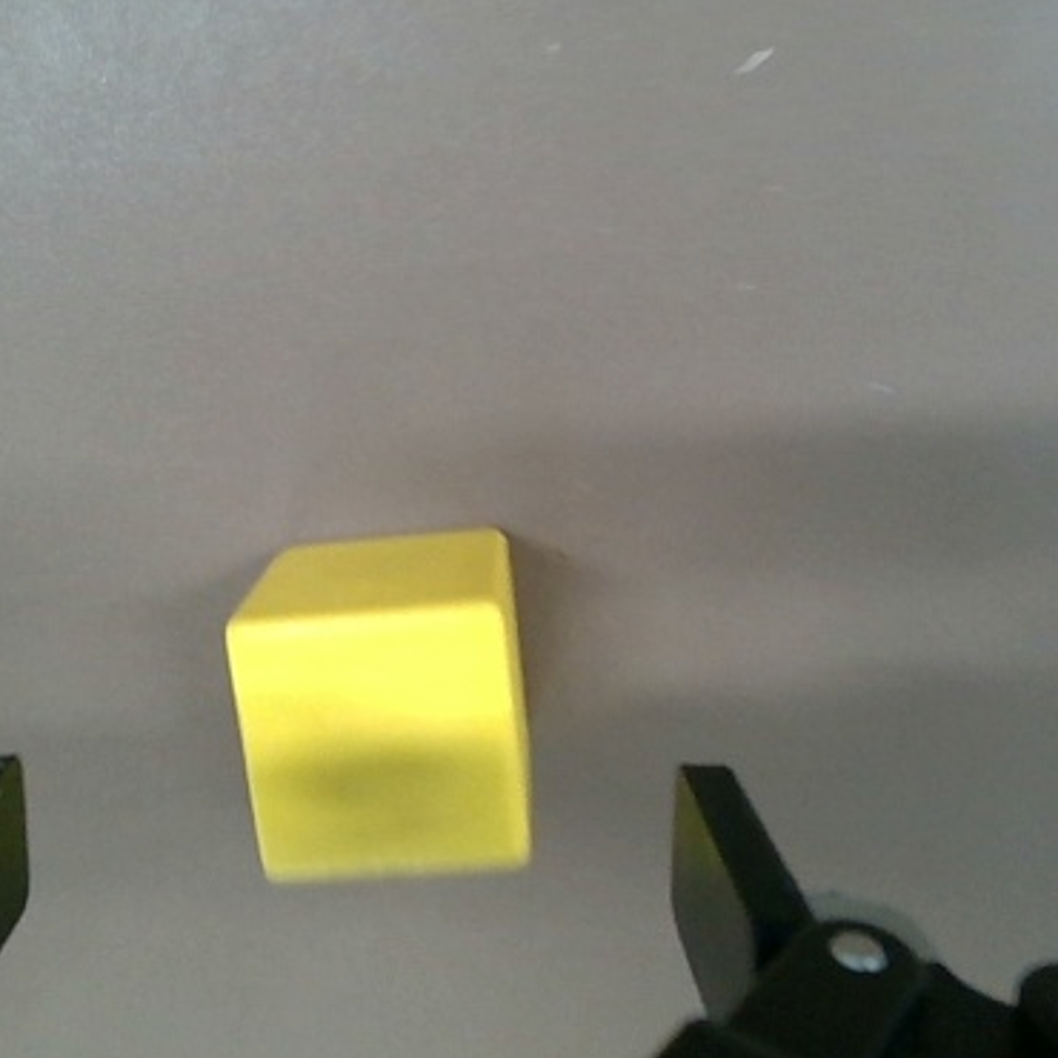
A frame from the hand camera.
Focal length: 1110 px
the yellow block how wide
A) 32 millimetres
B) 77 millimetres
C) 50 millimetres
C
distance from camera to the table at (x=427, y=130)?
A) 121 millimetres
B) 35 millimetres
C) 65 millimetres
D) 225 millimetres
D
